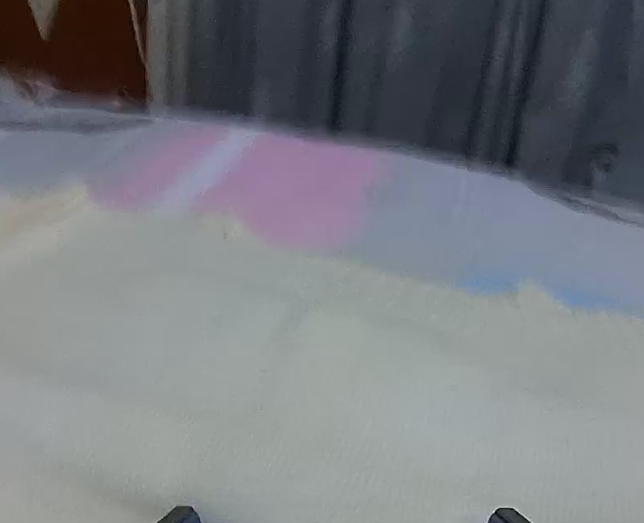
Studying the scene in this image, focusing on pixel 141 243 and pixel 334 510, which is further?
pixel 141 243

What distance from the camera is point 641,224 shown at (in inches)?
14.89

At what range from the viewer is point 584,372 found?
21.6cm

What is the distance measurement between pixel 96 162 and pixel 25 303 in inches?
7.43

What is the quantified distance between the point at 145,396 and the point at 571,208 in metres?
0.305

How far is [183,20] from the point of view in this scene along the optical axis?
1.312 metres

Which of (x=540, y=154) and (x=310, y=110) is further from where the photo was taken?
(x=310, y=110)

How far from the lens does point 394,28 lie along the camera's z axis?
3.839 feet

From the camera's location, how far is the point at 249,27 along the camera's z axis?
122.8cm

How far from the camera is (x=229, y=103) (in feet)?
4.304

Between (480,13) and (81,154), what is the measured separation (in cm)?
96.3

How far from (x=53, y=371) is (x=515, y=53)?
1.126 metres

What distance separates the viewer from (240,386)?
0.656 ft

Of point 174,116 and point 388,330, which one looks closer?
point 388,330

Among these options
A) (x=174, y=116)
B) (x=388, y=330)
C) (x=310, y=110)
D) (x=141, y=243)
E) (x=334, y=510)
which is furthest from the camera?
(x=310, y=110)

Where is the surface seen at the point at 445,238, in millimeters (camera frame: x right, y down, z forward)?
(66, -13, 325)

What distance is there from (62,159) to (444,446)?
0.346 meters

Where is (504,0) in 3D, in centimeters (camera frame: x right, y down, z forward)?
(34.7, -52.7, 109.4)

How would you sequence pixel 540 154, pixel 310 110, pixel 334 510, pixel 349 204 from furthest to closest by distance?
pixel 310 110
pixel 540 154
pixel 349 204
pixel 334 510

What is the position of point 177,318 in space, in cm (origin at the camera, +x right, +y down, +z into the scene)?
(-5.7, 2.1, 23.6)

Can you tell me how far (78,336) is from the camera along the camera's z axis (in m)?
0.219

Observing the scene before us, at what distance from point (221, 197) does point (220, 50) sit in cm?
102.5

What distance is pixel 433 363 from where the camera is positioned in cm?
21.8
